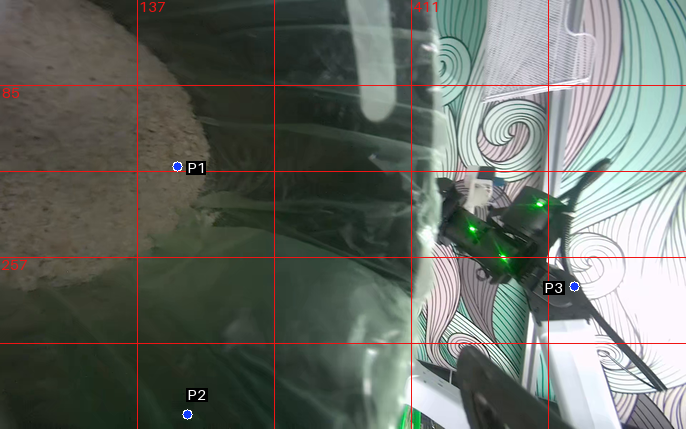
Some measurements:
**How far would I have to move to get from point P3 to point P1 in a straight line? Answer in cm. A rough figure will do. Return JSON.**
{"result_cm": 47}

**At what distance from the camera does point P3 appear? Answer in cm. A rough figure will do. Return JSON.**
{"result_cm": 31}

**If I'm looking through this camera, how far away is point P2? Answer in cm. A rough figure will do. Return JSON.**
{"result_cm": 7}

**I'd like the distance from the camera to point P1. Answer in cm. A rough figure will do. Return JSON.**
{"result_cm": 20}

